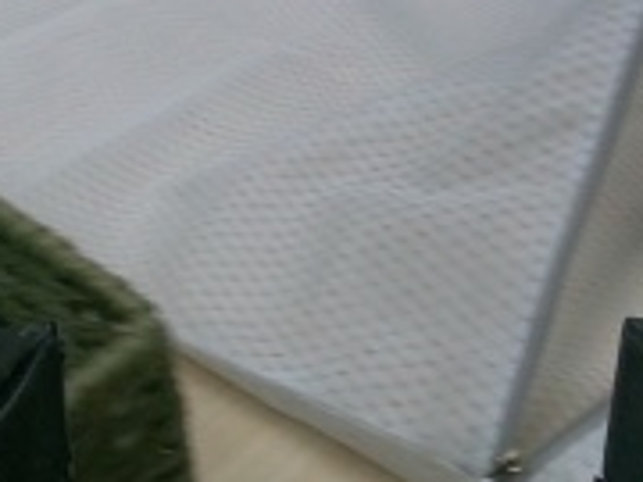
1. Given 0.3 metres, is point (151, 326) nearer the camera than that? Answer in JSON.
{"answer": true}
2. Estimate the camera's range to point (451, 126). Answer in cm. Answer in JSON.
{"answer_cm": 30.6}
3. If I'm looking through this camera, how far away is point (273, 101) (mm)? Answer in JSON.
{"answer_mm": 402}
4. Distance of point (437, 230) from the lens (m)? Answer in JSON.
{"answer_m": 0.279}
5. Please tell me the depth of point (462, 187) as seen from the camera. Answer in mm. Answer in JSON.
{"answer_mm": 284}
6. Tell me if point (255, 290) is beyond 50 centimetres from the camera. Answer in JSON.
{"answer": false}
